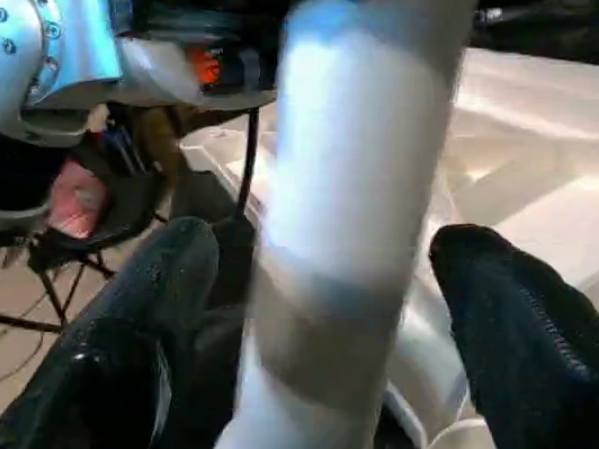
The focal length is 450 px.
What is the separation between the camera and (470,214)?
1.192ft

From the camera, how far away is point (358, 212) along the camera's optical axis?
0.091 metres

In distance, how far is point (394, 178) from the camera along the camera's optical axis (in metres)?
0.092

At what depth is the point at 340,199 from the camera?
0.091 m

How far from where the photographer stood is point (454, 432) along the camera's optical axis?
21.9cm

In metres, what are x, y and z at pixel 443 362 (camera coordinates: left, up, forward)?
(-0.080, -0.077, 0.249)

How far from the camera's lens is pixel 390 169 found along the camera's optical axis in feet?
0.301

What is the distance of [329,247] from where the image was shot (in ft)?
0.303

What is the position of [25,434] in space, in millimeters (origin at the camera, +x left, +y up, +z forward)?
(32, -25, 52)

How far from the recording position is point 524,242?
12.71 inches

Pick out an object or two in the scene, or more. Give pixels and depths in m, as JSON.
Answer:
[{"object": "leg", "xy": [351, 199], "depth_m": 0.091}]
